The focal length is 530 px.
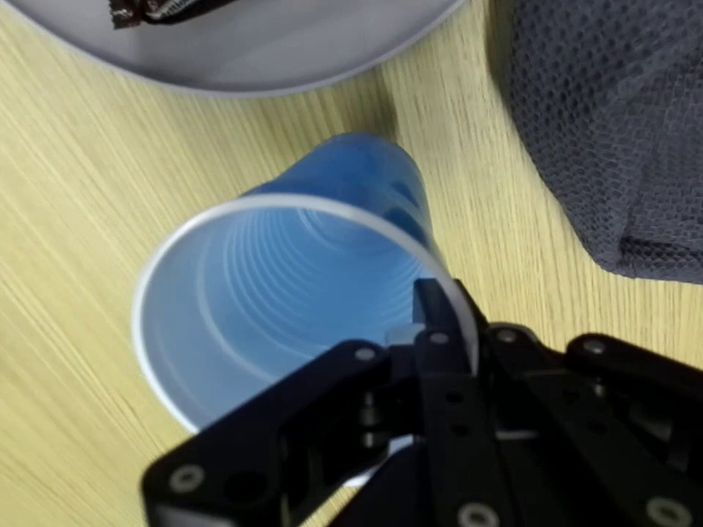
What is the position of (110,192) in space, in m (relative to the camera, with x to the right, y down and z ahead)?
(-0.131, -0.038, 0.288)

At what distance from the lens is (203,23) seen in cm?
23.0

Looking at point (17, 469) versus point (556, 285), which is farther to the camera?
point (17, 469)

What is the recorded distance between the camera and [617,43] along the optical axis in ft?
0.595

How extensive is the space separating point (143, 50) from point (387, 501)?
222 millimetres

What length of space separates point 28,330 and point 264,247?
0.235 m

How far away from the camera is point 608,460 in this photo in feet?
0.262

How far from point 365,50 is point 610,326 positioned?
22.8cm

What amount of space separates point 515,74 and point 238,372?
15.6 centimetres

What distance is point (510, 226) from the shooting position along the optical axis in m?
0.293

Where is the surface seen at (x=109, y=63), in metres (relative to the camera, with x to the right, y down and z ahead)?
(-0.105, -0.087, 0.229)

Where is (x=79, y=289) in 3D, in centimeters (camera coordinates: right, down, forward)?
(-17.0, 1.6, 33.2)

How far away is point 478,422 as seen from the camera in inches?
3.48

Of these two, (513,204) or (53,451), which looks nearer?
(513,204)

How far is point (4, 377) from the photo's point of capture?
38.5 cm

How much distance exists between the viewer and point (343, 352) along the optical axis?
119 millimetres

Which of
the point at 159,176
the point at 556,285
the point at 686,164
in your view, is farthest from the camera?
the point at 556,285

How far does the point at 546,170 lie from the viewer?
0.238m

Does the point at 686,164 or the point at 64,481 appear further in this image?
the point at 64,481

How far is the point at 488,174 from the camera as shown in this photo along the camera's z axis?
275 mm

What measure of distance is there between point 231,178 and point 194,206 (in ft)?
0.097

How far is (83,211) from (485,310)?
0.792 ft

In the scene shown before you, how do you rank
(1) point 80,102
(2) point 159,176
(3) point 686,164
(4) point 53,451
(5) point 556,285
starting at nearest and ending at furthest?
(3) point 686,164 → (1) point 80,102 → (2) point 159,176 → (5) point 556,285 → (4) point 53,451
